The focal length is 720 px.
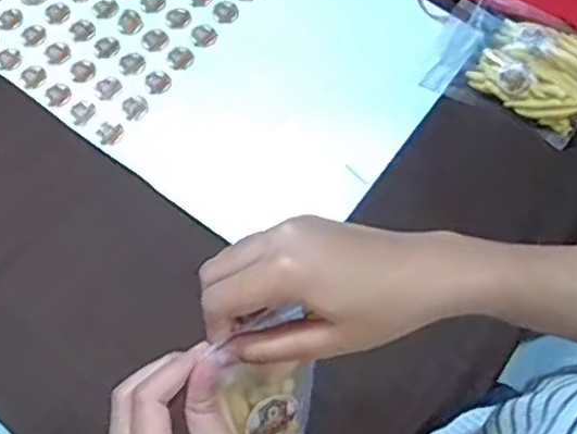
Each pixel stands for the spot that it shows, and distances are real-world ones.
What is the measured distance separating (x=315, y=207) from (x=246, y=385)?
1.095 ft

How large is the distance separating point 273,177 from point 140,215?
0.140 meters

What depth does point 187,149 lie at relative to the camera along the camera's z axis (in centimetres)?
74.4

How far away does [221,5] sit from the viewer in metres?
0.796

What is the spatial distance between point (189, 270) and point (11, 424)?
20.6 centimetres

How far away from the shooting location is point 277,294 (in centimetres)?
33.2

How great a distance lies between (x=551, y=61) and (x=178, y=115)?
393 mm

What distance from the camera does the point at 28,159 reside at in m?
0.733

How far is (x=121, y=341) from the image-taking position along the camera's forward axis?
657 millimetres

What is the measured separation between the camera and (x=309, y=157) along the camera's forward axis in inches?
29.43

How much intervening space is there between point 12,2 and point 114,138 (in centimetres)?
22.3

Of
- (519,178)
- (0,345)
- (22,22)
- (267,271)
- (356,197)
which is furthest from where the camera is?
(519,178)

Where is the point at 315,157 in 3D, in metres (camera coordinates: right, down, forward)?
(0.028, -0.063, 0.747)

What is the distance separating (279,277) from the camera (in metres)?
0.330

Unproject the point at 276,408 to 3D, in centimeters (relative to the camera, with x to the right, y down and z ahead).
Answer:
(-0.7, 10.7, 41.3)

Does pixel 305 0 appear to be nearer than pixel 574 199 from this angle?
Yes

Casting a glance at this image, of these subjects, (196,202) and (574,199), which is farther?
(574,199)

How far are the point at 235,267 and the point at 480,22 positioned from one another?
53.6 cm

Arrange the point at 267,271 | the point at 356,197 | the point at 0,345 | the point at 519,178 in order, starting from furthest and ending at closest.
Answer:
the point at 519,178
the point at 356,197
the point at 0,345
the point at 267,271

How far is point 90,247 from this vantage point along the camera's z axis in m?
0.696

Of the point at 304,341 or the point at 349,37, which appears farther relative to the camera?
the point at 349,37

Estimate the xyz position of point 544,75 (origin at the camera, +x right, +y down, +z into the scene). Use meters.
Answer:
(0.262, -0.145, 0.736)

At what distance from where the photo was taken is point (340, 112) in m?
0.769
